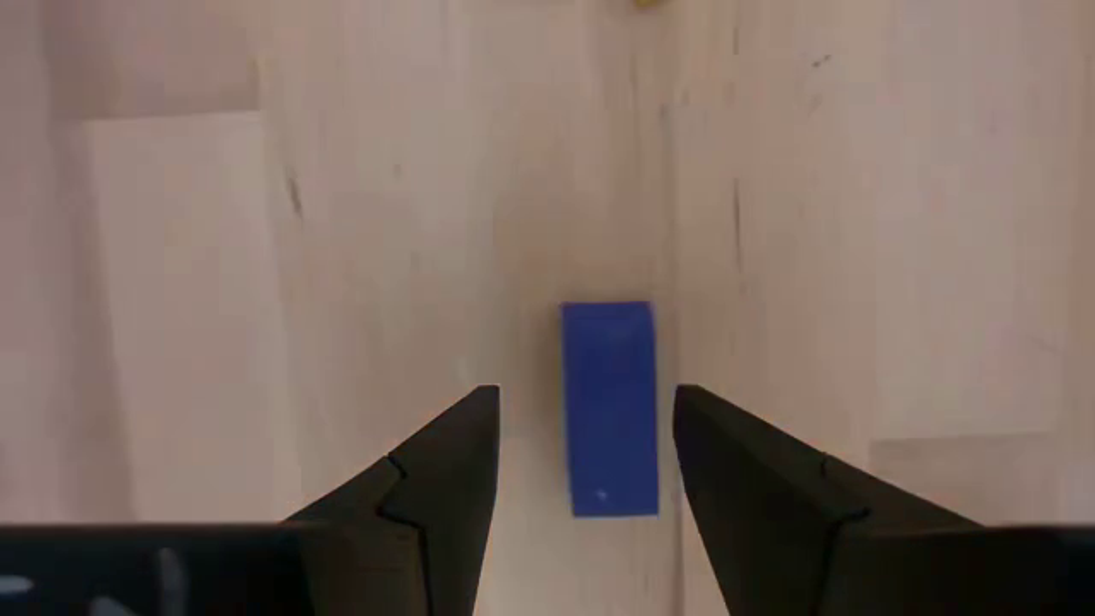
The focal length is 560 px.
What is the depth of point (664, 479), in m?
0.133
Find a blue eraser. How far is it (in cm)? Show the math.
Pixel: (609, 373)
Edges: (608, 304), (613, 516)
Apparent size = √((613 - 608)² + (516 - 304)²) = 212 px
Real size ≈ 4.8 cm
Depth = focal length · real size / apparent size = 560 · 4.8 / 212 = 12.7 cm
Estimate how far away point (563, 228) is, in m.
0.124
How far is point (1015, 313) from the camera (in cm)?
13.0
